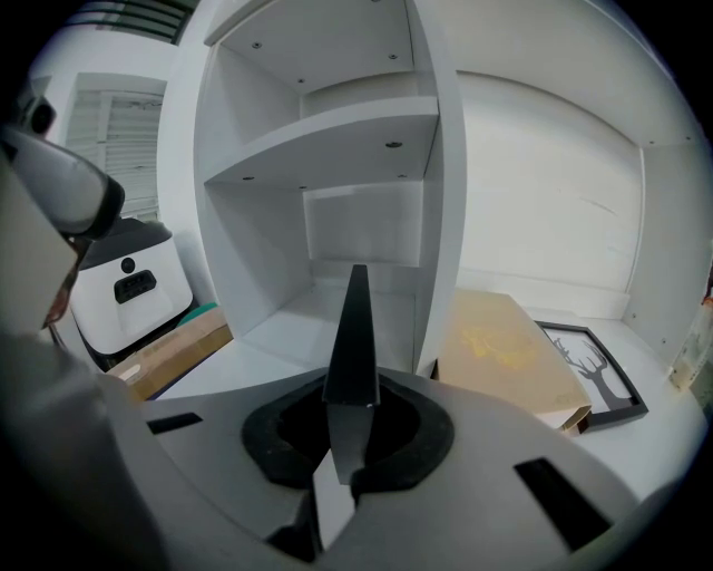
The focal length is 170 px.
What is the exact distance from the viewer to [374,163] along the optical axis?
0.180 metres

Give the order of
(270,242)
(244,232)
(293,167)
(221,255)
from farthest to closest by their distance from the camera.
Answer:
(270,242), (244,232), (221,255), (293,167)

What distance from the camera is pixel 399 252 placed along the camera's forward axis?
13.61 inches

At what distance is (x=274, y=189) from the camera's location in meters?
0.265

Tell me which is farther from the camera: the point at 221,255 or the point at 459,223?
the point at 221,255

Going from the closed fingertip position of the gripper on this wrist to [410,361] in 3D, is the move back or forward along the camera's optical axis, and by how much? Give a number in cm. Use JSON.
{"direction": "forward", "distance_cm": 8.5}

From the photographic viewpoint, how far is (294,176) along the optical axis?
0.696 feet

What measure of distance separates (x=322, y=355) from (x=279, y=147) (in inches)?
9.18

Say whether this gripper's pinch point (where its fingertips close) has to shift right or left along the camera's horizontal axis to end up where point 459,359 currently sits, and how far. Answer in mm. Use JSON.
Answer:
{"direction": "right", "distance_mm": 98}

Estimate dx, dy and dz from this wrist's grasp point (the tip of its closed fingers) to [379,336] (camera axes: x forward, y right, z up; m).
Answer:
(0.134, 0.042, -0.026)

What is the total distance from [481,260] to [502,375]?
0.269 m

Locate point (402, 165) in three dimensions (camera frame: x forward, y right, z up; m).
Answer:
(0.186, 0.060, 0.149)

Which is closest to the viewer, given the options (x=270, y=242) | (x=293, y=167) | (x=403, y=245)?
(x=293, y=167)

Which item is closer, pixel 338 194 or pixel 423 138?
pixel 423 138

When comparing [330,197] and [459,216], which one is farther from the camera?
[330,197]

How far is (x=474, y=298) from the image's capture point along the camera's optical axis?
0.235 meters

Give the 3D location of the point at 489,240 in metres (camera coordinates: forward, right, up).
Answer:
(0.282, 0.270, 0.085)

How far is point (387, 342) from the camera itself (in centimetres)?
22.7

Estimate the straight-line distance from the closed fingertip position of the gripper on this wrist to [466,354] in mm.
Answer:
112

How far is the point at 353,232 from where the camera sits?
36.4 centimetres

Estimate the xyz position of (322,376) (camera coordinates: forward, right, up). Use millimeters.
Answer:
(92, -20, -56)

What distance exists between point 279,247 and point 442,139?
0.300 meters

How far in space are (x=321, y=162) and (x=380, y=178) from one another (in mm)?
133

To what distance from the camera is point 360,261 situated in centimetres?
37.8

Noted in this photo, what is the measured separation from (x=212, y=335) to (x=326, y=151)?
0.538m

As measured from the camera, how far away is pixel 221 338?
41.0cm

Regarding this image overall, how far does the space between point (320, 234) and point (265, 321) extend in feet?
0.762
